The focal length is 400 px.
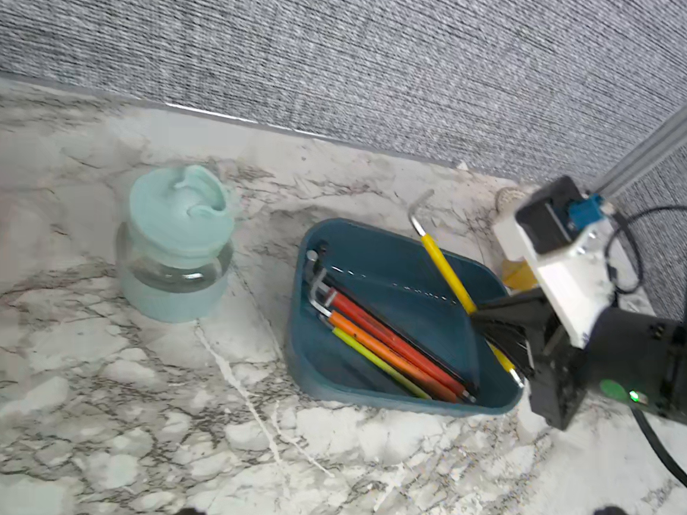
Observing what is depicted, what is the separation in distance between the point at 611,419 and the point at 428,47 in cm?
50.9

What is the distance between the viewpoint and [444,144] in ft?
2.03

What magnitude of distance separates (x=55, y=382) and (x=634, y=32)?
2.449 feet

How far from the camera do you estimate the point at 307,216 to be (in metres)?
0.46

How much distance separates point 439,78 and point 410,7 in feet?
0.33

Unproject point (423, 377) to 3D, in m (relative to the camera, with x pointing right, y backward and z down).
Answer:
(0.084, -0.396, 0.117)

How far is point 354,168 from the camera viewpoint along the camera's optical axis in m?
0.53

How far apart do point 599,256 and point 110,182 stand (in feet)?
1.32

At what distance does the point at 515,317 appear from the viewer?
0.873 ft

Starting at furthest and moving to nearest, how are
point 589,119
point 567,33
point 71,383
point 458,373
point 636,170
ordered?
point 636,170 > point 589,119 > point 567,33 > point 458,373 > point 71,383

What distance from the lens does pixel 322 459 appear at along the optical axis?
332 mm

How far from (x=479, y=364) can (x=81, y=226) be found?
1.318 ft

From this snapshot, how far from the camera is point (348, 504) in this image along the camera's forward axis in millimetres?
321

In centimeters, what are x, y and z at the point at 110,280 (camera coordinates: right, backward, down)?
(-18.6, -35.1, 2.0)

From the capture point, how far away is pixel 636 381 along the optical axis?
20.5 cm

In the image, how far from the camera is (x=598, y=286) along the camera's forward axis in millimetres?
228

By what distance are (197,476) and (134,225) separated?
0.569 feet

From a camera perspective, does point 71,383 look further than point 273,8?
No

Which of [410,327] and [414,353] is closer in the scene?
[414,353]

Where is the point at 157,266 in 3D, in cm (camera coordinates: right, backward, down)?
(-12.4, -29.2, 0.7)

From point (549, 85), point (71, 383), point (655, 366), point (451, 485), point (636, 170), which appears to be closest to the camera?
point (655, 366)

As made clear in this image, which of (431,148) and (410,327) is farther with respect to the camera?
(431,148)

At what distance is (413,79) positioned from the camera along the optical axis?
0.53 metres
